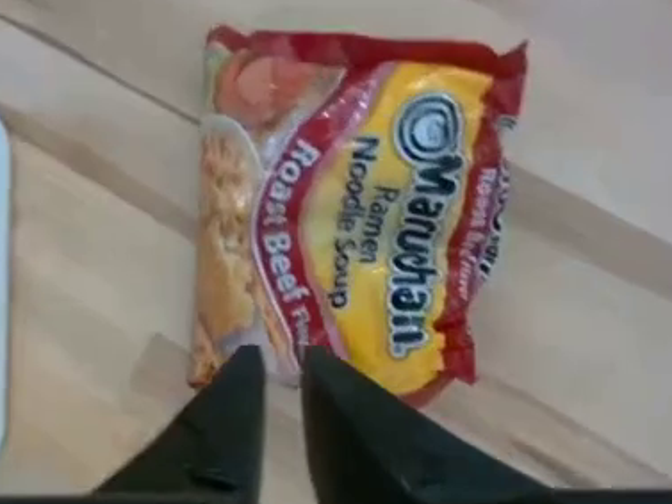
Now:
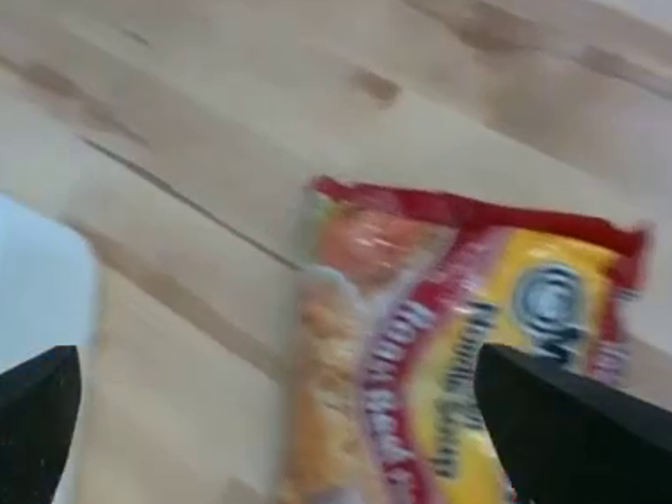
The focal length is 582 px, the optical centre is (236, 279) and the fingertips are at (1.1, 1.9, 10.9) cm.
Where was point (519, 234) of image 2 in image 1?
[403, 67]
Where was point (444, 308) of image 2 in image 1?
[332, 147]
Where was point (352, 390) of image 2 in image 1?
[247, 233]
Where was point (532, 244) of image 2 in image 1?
[414, 76]
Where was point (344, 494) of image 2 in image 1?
[249, 332]
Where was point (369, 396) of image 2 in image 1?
[268, 239]
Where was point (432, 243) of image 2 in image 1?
[322, 83]
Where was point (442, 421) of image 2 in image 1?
[336, 257]
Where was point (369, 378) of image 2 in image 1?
[265, 221]
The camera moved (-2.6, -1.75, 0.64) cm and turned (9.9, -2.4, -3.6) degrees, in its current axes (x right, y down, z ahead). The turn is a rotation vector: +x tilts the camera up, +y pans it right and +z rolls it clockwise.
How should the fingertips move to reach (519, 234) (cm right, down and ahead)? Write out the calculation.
Same point in image 1: (403, 67)
Lens distortion: small
Corrected for the turn = (403, 67) rotated by (-9.9, 2.4, 3.6) degrees = (431, 184)
Disparity in x = 431 - 519 = -88 px
Pixels from centre = 431 - 236 = 195 px
Depth = (focal length * move right - pixels from centre * move ahead) / disparity = (582 * (-2.6) - 195 * 0.64) / (-88) = (-1513.2 - 124.8) / (-88) = -1638 / (-88) = 18.6 cm
Right of the camera = (x - centre x) * depth / focal length = (519 - 236) * 18.6 / 582 = 9.0 cm
Down from the camera = (y - centre y) * depth / focal length = (234 - 279) * 18.6 / 582 = -1.4 cm
From the fingertips = (right, down, depth) - fingertips = (9.0, -1.4, 18.6) - (1.1, 1.9, 10.9) = (7.9, -3.3, 7.7) cm
Is that point where the fingertips would close? no
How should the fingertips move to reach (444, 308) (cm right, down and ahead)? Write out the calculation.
Same point in image 1: (332, 147)
Lens distortion: small
Corrected for the turn = (332, 147) rotated by (-9.9, 2.4, 3.6) degrees = (360, 256)
Disparity in x = 360 - 444 = -84 px
Pixels from centre = 360 - 236 = 124 px
Depth = (focal length * move right - pixels from centre * move ahead) / disparity = (582 * (-2.6) - 124 * 0.64) / (-84) = (-1513.2 - 79.36) / (-84) = -1592.56 / (-84) = 19.0 cm
Right of the camera = (x - centre x) * depth / focal length = (444 - 236) * 19.0 / 582 = 6.8 cm
Down from the camera = (y - centre y) * depth / focal length = (308 - 279) * 19.0 / 582 = 0.9 cm
From the fingertips = (right, down, depth) - fingertips = (6.8, 0.9, 19.0) - (1.1, 1.9, 10.9) = (5.7, -1.0, 8.1) cm
Is that point where the fingertips would close? no
